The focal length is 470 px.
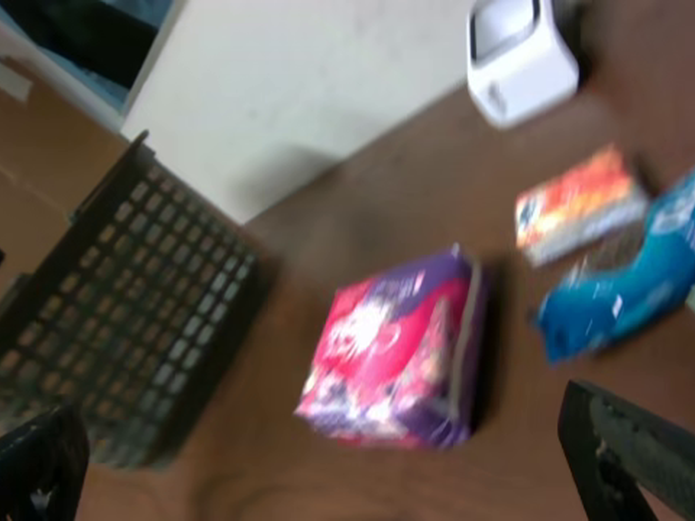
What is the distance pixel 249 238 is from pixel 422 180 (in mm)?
535

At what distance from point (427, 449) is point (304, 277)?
360 mm

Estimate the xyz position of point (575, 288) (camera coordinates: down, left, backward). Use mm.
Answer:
(15, -119, -255)

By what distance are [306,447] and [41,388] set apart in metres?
0.31

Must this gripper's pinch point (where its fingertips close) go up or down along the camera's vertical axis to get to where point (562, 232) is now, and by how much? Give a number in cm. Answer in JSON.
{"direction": "up", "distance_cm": 5.2}

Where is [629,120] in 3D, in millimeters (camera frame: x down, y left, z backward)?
(-100, -201, -351)

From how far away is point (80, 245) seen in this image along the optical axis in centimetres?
51.4

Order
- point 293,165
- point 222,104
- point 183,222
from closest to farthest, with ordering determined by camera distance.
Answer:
1. point 183,222
2. point 222,104
3. point 293,165

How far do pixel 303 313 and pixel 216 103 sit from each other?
47.6 cm

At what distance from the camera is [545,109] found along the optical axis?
1.456ft

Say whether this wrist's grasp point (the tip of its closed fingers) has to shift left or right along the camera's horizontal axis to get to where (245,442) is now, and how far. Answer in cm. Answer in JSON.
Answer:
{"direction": "left", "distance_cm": 9.8}

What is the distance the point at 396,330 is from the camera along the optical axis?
299 millimetres

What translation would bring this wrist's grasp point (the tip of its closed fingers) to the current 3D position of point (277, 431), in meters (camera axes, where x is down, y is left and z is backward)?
(0.130, 0.060, -0.352)

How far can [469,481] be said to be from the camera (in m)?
0.27

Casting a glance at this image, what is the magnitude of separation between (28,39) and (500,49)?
92.2cm

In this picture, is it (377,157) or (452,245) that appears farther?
(377,157)

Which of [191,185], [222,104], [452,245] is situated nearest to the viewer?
[452,245]

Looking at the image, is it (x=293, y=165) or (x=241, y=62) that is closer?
(x=241, y=62)

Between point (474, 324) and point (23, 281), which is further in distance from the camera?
point (23, 281)

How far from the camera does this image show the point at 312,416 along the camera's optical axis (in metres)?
0.33

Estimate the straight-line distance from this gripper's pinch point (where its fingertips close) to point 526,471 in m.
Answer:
0.20

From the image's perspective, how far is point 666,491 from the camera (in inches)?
2.82

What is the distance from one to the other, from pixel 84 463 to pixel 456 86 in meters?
0.65

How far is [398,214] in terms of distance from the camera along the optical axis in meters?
0.54

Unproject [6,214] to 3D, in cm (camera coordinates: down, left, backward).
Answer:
(-8.7, 65.0, -84.0)

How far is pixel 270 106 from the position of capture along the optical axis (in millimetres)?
792

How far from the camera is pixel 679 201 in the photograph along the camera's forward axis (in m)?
0.24
